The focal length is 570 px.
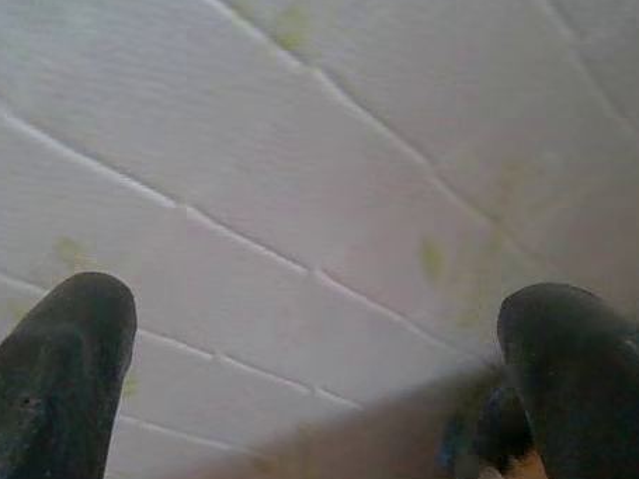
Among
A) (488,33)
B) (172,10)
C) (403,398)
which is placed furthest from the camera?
(403,398)

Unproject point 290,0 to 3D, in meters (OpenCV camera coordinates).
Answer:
(-0.013, -0.101, 0.249)

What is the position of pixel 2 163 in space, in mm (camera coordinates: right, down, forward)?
(-157, -38, 276)

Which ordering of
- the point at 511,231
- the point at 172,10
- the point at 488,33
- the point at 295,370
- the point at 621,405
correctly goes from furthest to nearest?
the point at 295,370, the point at 511,231, the point at 488,33, the point at 172,10, the point at 621,405

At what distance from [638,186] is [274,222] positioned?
9.65 inches

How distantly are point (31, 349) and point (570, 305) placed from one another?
2.99 inches

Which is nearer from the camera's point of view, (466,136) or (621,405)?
(621,405)

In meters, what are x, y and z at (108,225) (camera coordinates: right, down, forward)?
(-0.120, -0.008, 0.319)

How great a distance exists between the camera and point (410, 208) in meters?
0.364

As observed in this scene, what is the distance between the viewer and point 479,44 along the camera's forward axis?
286 millimetres

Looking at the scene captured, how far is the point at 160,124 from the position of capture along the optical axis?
278 millimetres

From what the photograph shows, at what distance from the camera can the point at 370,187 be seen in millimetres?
342

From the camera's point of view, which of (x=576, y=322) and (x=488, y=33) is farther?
(x=488, y=33)

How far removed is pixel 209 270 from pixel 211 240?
0.091ft

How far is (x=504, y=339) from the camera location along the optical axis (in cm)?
10.1

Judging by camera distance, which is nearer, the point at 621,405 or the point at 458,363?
the point at 621,405

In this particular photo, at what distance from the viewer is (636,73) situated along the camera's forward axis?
323 millimetres

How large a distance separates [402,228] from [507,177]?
2.78 inches

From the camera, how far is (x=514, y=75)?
0.305 m

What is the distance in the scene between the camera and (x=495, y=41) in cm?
28.7

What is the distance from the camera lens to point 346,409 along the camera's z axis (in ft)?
1.829

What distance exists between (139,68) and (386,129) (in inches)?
5.14

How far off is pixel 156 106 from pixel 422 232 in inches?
7.56
